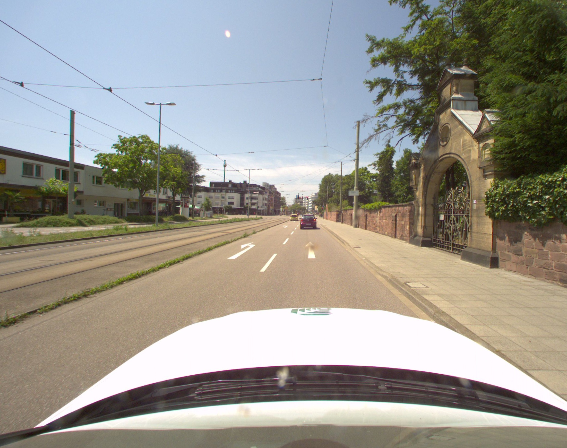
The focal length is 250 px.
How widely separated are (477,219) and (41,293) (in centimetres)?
1040

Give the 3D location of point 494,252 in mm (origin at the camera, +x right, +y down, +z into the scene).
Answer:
(5565, 758, 6086)

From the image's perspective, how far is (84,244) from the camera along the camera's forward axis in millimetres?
12284

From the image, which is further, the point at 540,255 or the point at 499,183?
the point at 499,183

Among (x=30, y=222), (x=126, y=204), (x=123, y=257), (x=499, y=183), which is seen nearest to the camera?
(x=499, y=183)

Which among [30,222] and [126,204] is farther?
[126,204]

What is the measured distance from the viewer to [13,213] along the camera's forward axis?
27905 mm

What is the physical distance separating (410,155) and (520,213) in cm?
625

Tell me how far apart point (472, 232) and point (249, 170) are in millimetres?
47004

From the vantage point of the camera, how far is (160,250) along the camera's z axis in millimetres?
10660

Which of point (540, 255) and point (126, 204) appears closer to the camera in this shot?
point (540, 255)

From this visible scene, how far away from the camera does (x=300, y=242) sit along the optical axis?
513 inches

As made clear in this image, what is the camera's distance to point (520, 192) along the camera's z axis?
5.08 meters

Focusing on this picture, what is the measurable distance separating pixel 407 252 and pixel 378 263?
2.39 meters

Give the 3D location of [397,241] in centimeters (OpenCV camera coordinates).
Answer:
(574, 85, 1197)

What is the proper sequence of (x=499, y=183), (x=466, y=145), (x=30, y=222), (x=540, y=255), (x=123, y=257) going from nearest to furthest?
1. (x=540, y=255)
2. (x=499, y=183)
3. (x=466, y=145)
4. (x=123, y=257)
5. (x=30, y=222)

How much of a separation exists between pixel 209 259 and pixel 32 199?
3319 cm

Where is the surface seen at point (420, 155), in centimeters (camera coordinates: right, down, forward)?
(599, -294, 1017)

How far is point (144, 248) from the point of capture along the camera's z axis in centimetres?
1139

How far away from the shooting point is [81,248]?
11.3 meters

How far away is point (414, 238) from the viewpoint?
1070cm

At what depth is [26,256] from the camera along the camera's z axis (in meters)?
9.33

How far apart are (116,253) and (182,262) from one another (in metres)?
3.15
